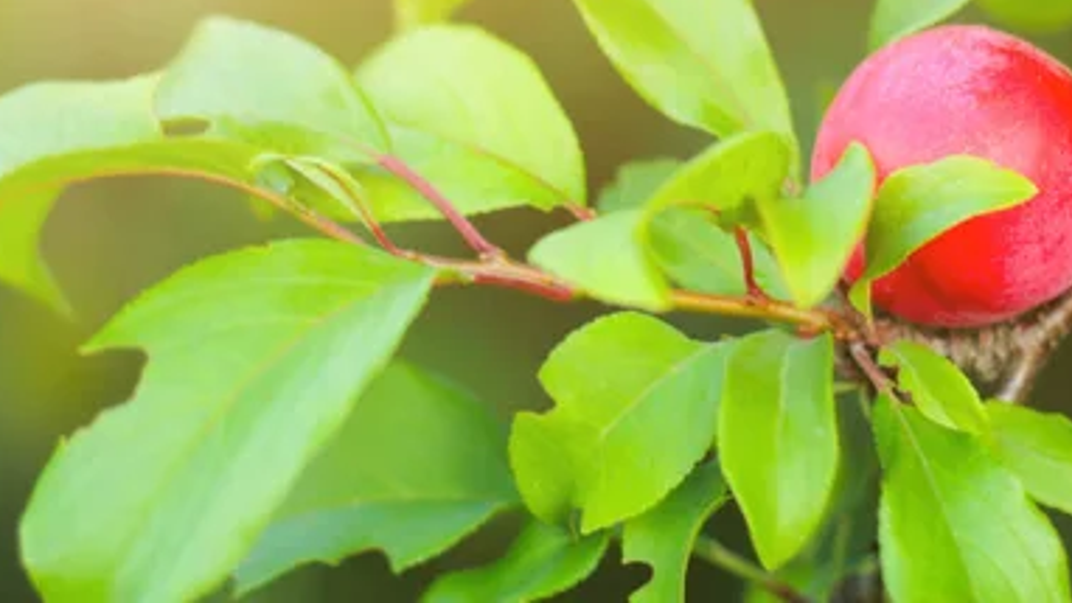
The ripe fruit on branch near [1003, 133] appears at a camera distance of 39.4 cm.
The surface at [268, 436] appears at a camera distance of 33.5 cm.
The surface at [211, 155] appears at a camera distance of 36.4 cm.
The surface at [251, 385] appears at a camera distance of 34.4 cm.
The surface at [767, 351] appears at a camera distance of 37.6 cm.
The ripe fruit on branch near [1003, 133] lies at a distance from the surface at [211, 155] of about 12.1 cm.
